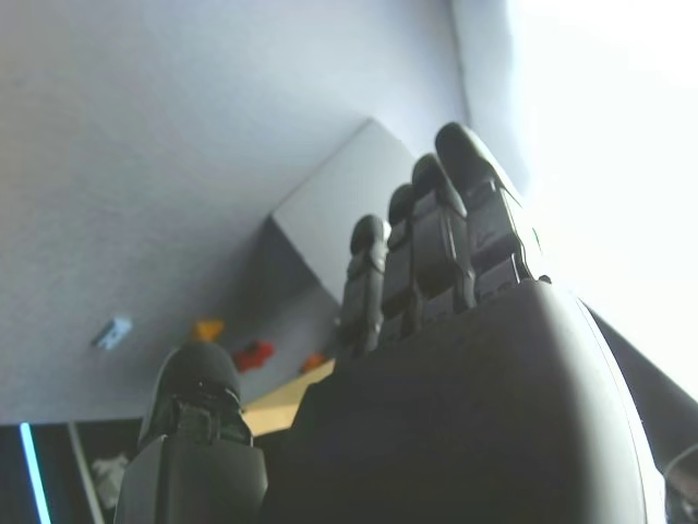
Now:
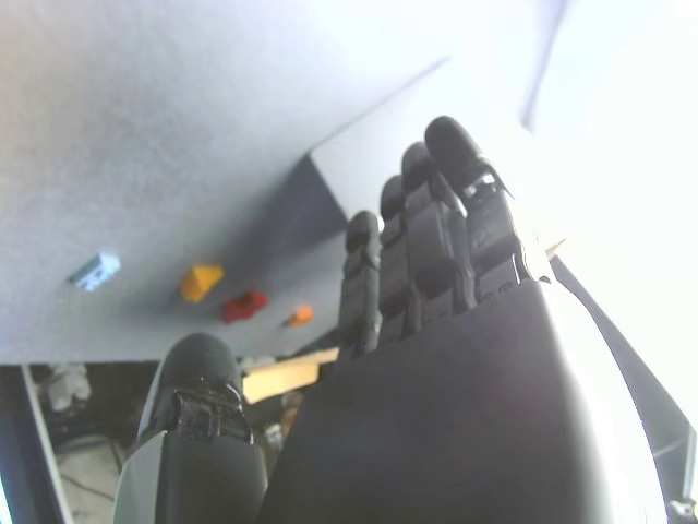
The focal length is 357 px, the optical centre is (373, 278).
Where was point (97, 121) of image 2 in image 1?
[96, 215]
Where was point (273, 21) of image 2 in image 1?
[212, 125]
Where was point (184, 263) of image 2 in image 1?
[187, 320]
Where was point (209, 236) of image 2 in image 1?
[204, 293]
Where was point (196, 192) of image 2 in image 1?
[184, 258]
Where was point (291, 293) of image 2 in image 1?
[296, 339]
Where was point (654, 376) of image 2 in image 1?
[664, 375]
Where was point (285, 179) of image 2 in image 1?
[258, 238]
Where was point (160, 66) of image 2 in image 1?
[135, 170]
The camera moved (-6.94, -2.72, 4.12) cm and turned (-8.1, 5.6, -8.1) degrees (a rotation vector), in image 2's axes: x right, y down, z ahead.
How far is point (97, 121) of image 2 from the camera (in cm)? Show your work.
Match in image 1: (96, 215)
Lens distortion: small
Corrected for the turn = (96, 215) rotated by (8.1, -5.6, 8.1) degrees = (38, 106)
Parallax in x = 38 − 97 = -59 px
Pixels from centre = 38 − 373 = -335 px
Depth = (focal length × move right − pixels from centre × move ahead) / parallax = (357 × (-6.94) − (-335) × 4.12) / (-59) = (-2477.58 − (-1380.2)) / (-59) = -1097.38 / (-59) = 18.6 cm
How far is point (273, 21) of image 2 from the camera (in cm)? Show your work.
Match in image 1: (212, 125)
Lens distortion: small
Corrected for the turn = (212, 125) rotated by (8.1, -5.6, 8.1) degrees = (183, 24)
Parallax in x = 183 − 273 = -90 px
Pixels from centre = 183 − 373 = -190 px
Depth = (focal length × move right − pixels from centre × move ahead) / parallax = (357 × (-6.94) − (-190) × 4.12) / (-90) = (-2477.58 − (-782.8)) / (-90) = -1694.78 / (-90) = 18.8 cm
